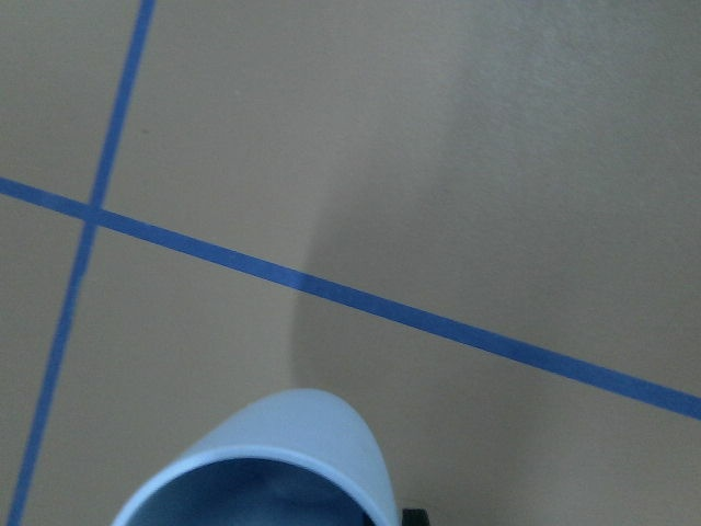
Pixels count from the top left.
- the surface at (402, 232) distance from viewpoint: 10.6 inches
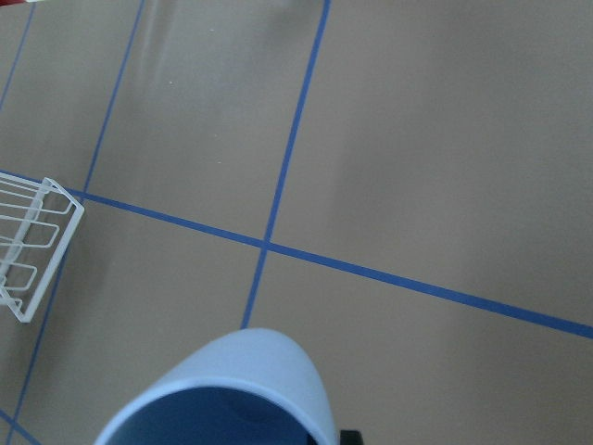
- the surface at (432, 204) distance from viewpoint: 17.7 inches
